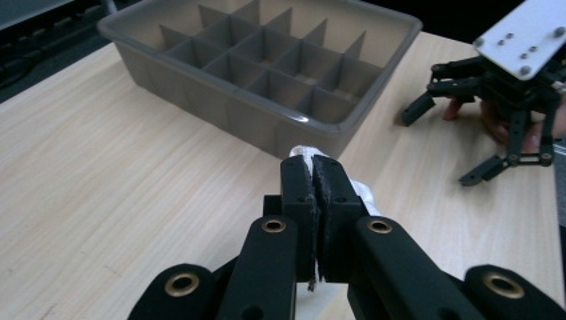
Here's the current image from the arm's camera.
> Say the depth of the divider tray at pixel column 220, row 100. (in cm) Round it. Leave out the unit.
28
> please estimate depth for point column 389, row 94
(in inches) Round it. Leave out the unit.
15
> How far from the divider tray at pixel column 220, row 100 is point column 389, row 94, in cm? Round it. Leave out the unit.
23
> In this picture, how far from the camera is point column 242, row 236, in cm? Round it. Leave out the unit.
25
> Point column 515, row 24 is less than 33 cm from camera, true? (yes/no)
yes
